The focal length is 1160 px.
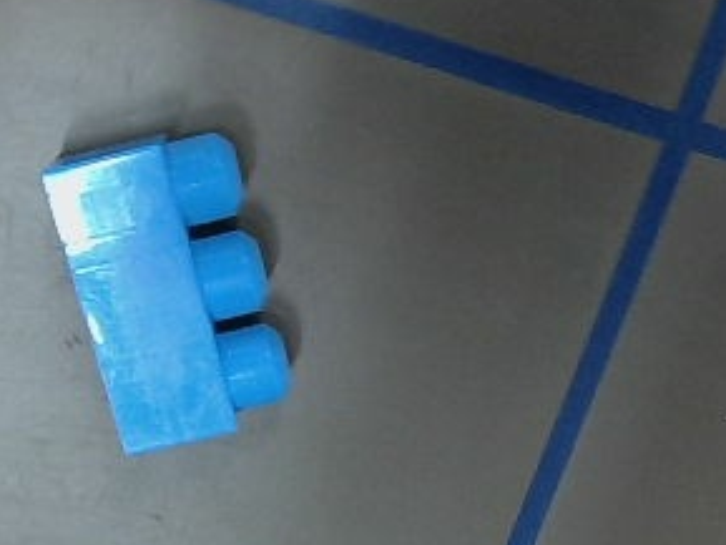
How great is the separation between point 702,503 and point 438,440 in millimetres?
101

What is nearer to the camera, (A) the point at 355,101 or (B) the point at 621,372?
(A) the point at 355,101

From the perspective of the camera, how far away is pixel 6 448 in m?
0.395

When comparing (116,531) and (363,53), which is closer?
(363,53)

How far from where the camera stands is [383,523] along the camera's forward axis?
417 millimetres

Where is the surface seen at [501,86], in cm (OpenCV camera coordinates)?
(4.4, -6.0, 38.6)

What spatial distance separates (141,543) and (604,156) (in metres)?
0.209

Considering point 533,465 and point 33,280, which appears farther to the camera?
point 533,465

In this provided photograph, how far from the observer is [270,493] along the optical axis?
410 mm

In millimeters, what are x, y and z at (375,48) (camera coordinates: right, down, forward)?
(4, -71, 379)

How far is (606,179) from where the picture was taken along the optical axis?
39.7cm

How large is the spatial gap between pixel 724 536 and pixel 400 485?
0.123 meters

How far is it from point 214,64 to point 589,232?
0.448ft

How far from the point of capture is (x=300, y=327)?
39.7 centimetres

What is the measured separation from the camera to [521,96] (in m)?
0.387

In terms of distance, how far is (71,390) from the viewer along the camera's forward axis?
39.3 centimetres

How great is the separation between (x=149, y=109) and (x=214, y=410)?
0.099m

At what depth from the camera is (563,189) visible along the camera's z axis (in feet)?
1.300

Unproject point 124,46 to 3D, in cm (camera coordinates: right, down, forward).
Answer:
(-7.6, -7.1, 37.0)

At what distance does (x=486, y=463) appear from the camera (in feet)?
1.365
